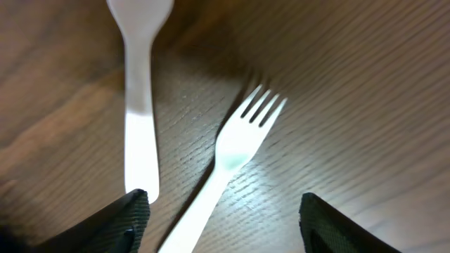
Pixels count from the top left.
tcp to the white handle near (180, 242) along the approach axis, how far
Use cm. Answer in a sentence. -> In the gripper's forward direction, the gap from the tips to the white handle near (180, 242) measures 4.8 centimetres.
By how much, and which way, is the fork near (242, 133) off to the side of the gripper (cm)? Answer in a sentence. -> The side offset from the fingertips to the fork near (242, 133) works out to 1.2 centimetres right.
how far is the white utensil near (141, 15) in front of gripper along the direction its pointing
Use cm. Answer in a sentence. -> The gripper's remaining advance to be level with the white utensil near (141, 15) is 6.1 centimetres.
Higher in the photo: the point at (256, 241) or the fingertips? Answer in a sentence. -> In the photo, the fingertips appear higher than the point at (256, 241).
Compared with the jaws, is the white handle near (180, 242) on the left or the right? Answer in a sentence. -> In the photo, the white handle near (180, 242) is found to the left of the gripper.
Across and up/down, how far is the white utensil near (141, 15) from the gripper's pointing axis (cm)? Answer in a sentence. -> The alignment correction needed for the white utensil near (141, 15) in gripper coordinates is 4.3 centimetres left and 7.4 centimetres up.
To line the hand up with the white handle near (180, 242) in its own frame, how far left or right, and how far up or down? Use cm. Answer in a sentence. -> The sideways and vertical offset from the gripper's axis to the white handle near (180, 242) is 3.3 centimetres left and 8.2 centimetres down.
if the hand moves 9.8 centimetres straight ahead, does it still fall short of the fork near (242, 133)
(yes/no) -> no
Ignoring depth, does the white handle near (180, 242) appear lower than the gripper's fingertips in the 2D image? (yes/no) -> Yes.
